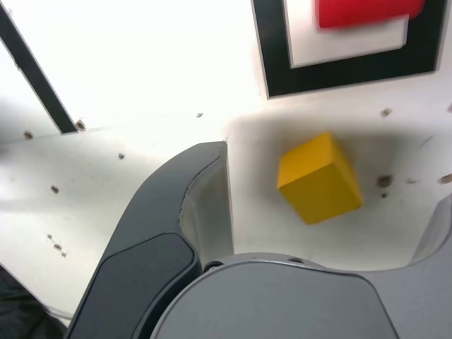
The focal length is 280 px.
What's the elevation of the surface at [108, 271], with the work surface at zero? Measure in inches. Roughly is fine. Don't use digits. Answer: Six inches.
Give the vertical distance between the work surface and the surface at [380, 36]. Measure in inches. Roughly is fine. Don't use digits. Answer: Zero inches.
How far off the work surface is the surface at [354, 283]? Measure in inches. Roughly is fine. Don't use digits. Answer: Six inches.
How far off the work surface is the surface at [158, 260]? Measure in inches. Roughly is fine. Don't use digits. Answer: Six inches.
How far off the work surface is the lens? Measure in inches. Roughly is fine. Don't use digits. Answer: Seven inches.
